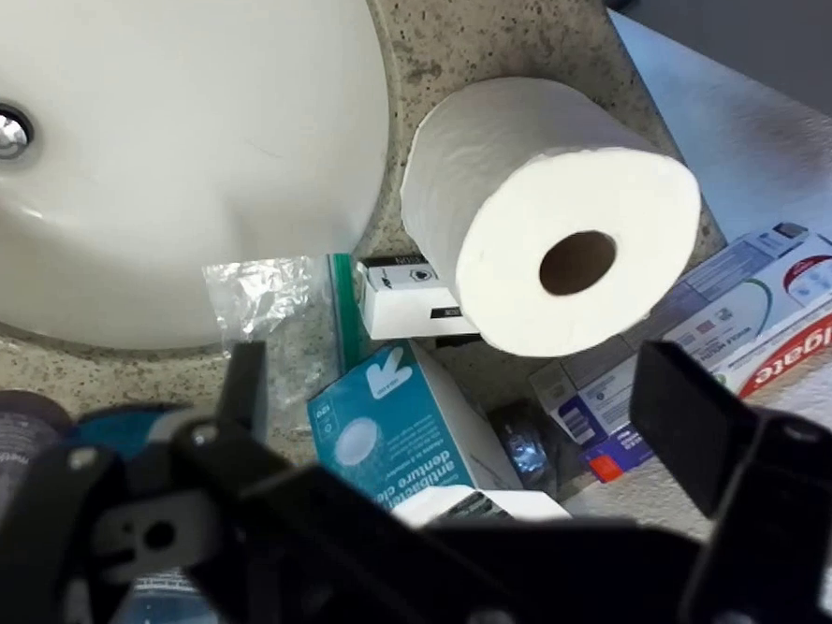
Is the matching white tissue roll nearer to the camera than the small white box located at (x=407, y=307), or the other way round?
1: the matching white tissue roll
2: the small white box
1: the matching white tissue roll

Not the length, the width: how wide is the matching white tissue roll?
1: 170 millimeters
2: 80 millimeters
1: 170 millimeters

